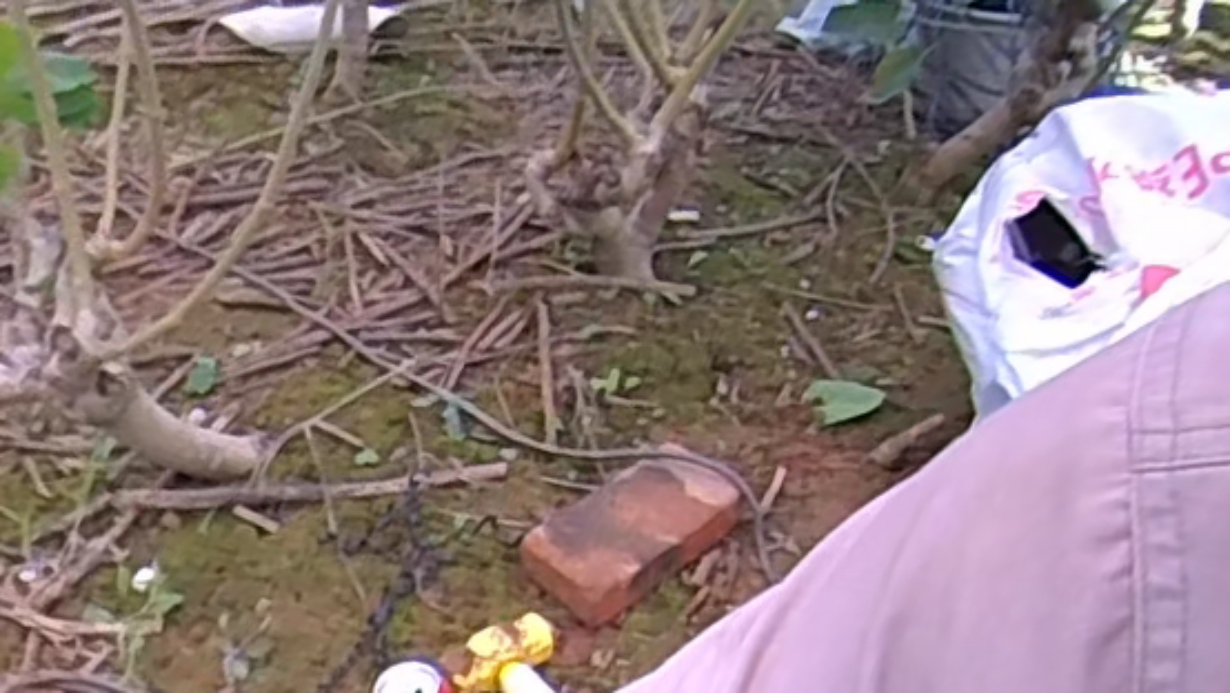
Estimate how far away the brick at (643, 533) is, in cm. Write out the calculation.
Opposite edges: (547, 593), (712, 470)
Actual size ≈ 22.0 cm
Size in pixels = √((712 − 547)² + (593 − 470)²) = 206 px
Focal length ≈ 1270 px
Distance from the camera = focal length × actual size / size in pixels = 1270 × 22.0 / 206 = 135.6 cm
